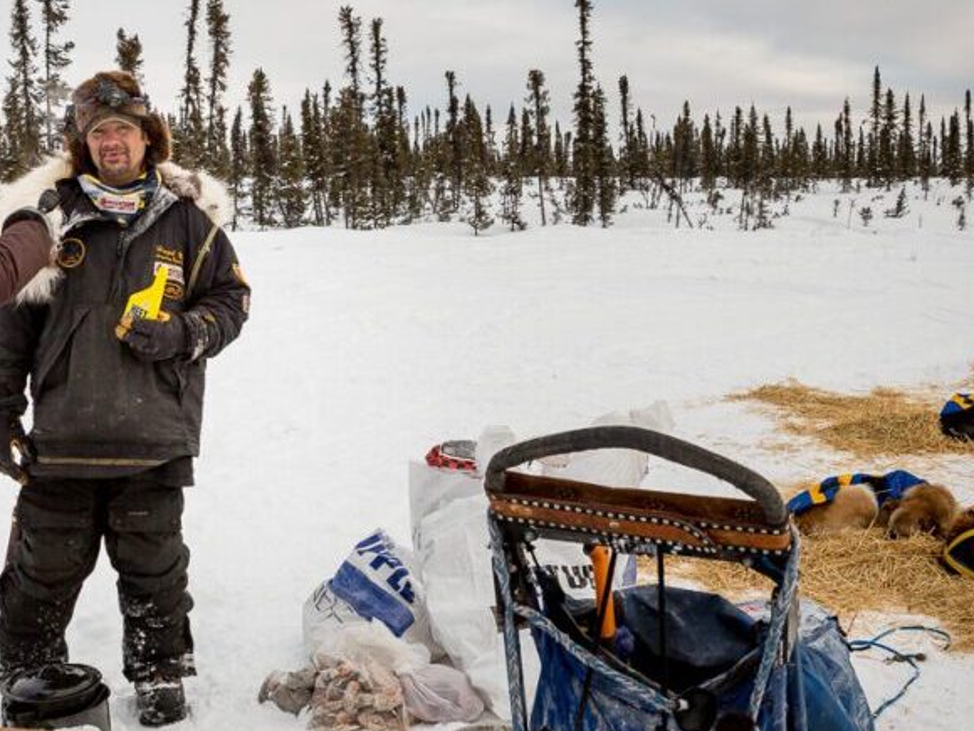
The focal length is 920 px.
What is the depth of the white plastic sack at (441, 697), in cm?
311.9
